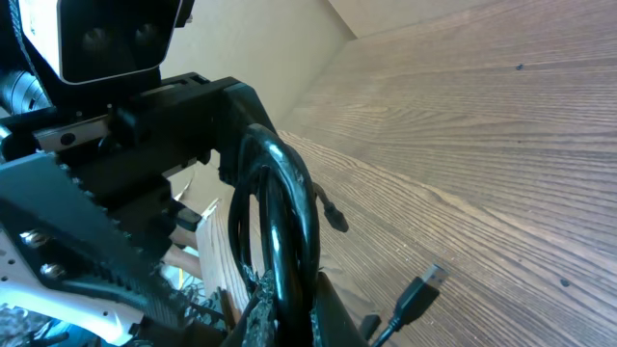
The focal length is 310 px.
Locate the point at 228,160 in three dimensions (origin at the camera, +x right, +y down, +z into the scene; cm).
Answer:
(-4.7, -0.7, 19.3)

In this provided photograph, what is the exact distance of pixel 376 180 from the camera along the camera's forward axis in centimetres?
50.2

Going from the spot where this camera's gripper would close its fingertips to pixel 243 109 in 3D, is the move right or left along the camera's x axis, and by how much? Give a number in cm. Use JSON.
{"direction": "left", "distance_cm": 3.3}

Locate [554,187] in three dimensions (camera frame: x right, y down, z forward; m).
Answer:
(0.243, 0.015, 0.303)

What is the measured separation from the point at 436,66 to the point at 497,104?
0.191 metres

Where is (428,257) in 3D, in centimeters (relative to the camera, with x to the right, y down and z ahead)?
(14.0, 9.8, 35.5)

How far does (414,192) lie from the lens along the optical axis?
1.415 feet

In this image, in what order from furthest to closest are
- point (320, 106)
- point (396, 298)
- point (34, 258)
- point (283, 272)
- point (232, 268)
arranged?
point (320, 106), point (232, 268), point (396, 298), point (34, 258), point (283, 272)

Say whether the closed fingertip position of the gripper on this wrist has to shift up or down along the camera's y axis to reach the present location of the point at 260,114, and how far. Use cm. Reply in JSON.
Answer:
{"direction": "up", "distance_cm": 6.6}

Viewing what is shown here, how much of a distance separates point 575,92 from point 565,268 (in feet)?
0.688

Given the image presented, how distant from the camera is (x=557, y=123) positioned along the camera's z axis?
1.114ft

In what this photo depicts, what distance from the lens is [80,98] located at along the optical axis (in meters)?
0.132

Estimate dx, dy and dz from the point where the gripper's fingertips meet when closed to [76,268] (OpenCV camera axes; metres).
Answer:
(-0.095, 0.005, 0.034)

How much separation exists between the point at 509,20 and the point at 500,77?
139mm

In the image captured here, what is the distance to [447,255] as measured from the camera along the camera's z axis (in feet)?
1.117

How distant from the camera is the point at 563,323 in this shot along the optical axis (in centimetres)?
24.0

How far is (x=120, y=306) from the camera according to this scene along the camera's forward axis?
1.275ft

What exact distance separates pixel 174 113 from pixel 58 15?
2.43 inches

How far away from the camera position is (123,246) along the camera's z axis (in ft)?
0.342

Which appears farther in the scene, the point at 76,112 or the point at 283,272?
the point at 76,112

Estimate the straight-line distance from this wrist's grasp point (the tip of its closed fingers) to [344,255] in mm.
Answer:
374

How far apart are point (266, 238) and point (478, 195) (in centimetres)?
34.1

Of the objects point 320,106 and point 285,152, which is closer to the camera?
point 285,152

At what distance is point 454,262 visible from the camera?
1.085ft

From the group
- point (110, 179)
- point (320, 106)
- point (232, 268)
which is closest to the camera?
point (110, 179)

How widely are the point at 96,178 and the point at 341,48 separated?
1.012 meters

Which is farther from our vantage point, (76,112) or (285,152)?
(76,112)
